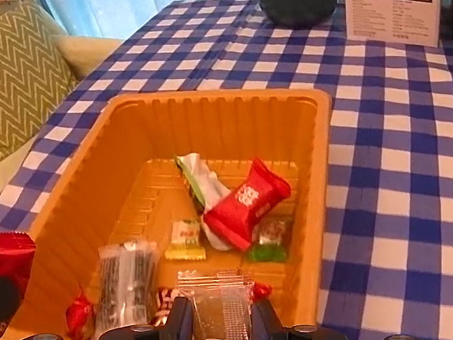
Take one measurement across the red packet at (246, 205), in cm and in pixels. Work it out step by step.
True size ~ 6.6 cm
Endpoints: (221, 237), (274, 172)
Size in pixels = sqrt((274 - 221)**2 + (237 - 172)**2) = 84 px
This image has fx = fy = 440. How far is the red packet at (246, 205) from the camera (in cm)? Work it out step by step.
Depth = focal length * true size / size in pixels = 440 * 6.6 / 84 = 34.6 cm
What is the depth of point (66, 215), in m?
0.341
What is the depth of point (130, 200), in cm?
41.3
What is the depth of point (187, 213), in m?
0.389
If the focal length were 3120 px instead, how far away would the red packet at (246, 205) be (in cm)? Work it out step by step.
Depth = focal length * true size / size in pixels = 3120 * 6.6 / 84 = 245.1 cm
